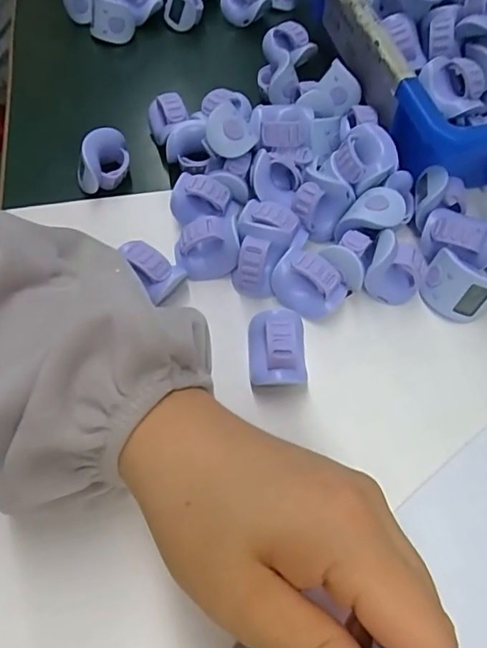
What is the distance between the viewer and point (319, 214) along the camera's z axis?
11.84 inches

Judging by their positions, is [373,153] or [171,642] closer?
[171,642]

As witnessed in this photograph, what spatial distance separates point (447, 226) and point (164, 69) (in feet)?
0.96

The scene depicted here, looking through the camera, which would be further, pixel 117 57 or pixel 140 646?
pixel 117 57

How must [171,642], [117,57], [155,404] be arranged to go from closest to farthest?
1. [155,404]
2. [171,642]
3. [117,57]

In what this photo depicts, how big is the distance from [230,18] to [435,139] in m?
0.25

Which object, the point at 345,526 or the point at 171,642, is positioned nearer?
the point at 345,526

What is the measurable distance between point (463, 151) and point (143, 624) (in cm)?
29.6

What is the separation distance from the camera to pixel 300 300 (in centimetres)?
28.0

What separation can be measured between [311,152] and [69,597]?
0.904ft

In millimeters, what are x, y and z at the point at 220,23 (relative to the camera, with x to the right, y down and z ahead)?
(-20, -260, 435)

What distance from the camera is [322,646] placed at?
142mm

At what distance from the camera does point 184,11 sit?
0.41 metres

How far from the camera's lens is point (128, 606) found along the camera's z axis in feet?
0.72

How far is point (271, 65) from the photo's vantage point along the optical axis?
1.225 feet

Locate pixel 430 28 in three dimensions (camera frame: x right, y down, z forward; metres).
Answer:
(0.119, -0.190, 0.322)

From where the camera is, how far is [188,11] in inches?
16.41

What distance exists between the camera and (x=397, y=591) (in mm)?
139

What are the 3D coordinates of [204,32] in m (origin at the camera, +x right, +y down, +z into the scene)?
(-0.034, -0.252, 0.435)

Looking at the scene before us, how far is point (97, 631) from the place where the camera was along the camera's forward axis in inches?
8.53

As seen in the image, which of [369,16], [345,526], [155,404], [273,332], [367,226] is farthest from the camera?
[369,16]

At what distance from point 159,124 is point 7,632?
30.2cm

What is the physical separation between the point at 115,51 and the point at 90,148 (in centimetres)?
16.0
